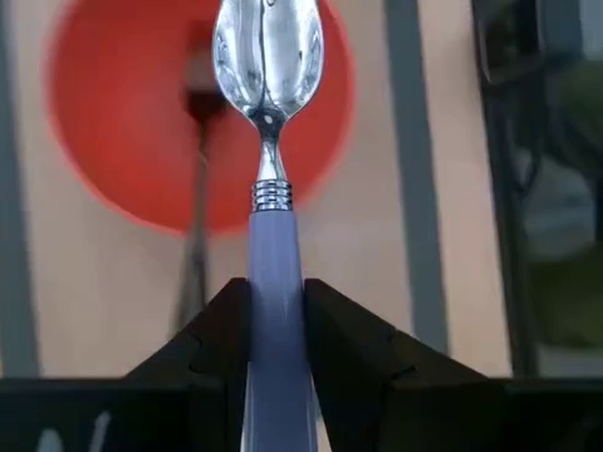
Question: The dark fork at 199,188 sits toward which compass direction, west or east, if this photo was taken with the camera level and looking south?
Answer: East.

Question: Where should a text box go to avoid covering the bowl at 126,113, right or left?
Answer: Right.

